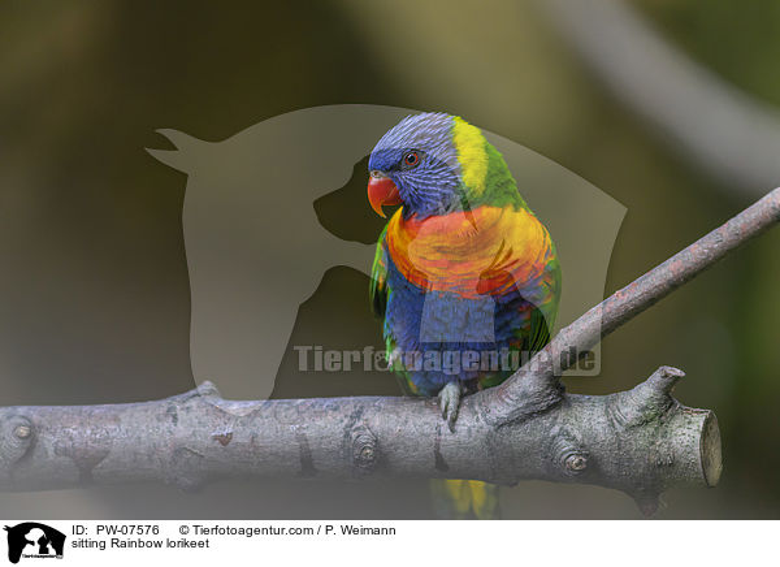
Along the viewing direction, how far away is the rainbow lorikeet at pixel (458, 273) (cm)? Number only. 37.6
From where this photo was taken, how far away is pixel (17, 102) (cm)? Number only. 40.9
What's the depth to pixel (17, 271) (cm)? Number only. 41.9
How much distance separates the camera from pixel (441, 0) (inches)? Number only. 16.2
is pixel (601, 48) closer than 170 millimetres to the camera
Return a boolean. false
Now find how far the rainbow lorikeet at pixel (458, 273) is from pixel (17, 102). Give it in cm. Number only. 23.9
